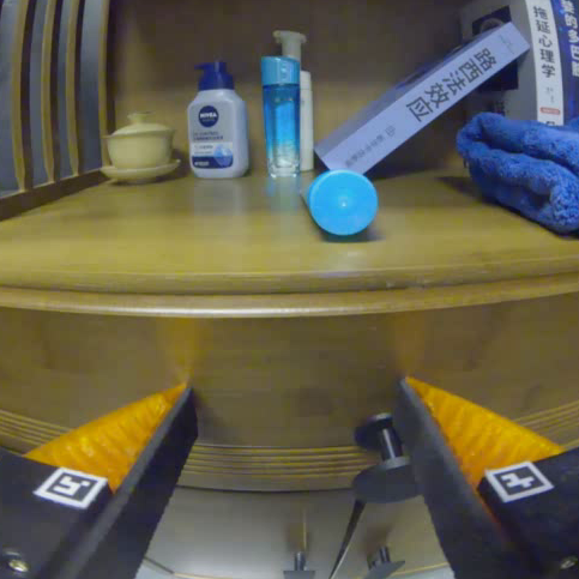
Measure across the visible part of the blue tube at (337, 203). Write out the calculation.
Actual size ≈ 3.2 cm
Edges: (307, 203), (378, 203)
Size in the image = 378 − 307 = 71 px
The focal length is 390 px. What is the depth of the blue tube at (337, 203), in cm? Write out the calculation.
Distance = focal length × actual size ÷ size in the image = 390 × 3.2 ÷ 71 = 17.6 cm
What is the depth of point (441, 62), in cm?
32.9
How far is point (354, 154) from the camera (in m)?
0.318
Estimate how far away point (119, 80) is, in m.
0.437
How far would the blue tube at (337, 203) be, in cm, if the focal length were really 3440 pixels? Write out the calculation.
Distance = focal length × actual size ÷ size in the image = 3440 × 3.2 ÷ 71 = 155.0 cm
